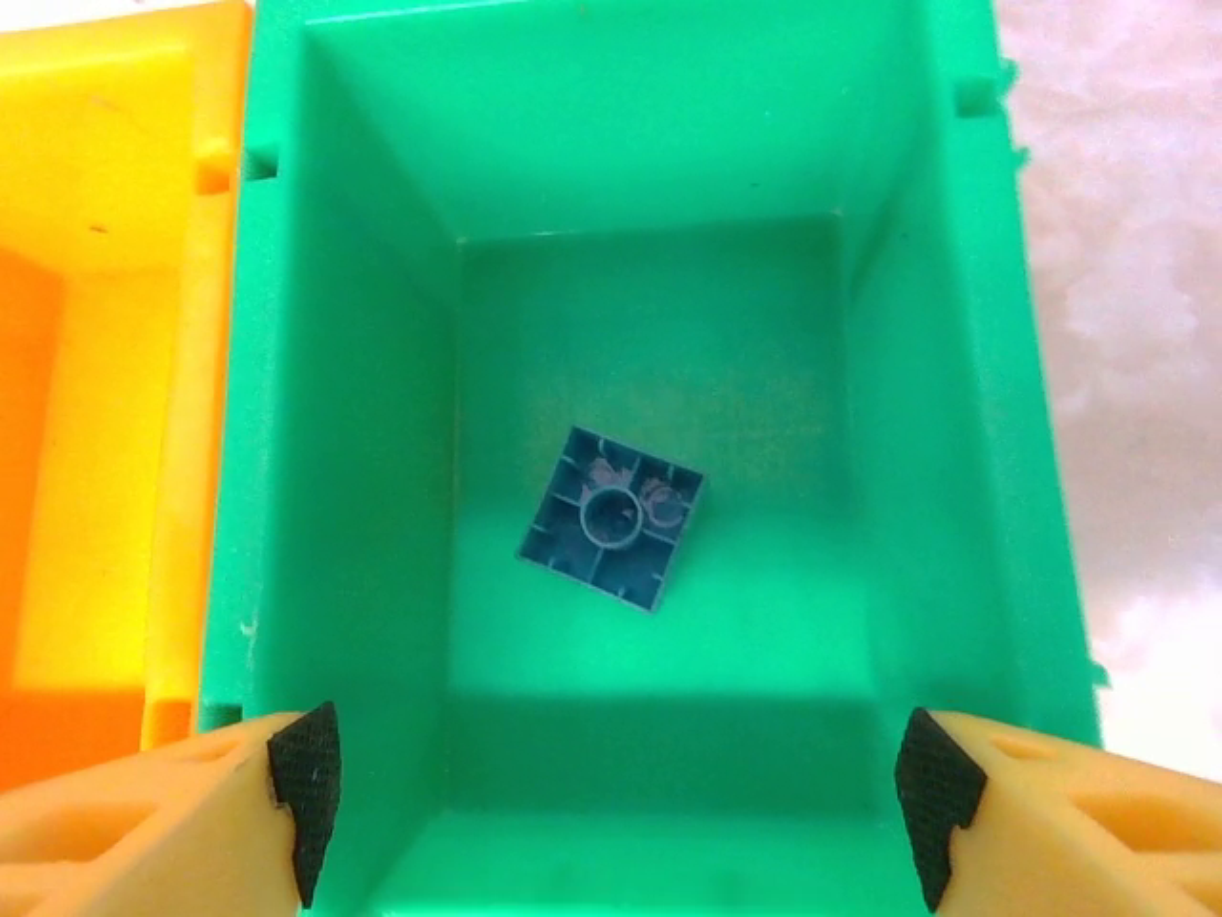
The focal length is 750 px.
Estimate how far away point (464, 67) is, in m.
0.138
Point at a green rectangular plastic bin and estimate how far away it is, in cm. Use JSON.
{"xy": [344, 383], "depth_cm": 13.5}
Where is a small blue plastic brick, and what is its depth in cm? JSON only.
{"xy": [610, 516], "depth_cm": 17.4}
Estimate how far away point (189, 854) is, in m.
0.065
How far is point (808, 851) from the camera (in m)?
0.151
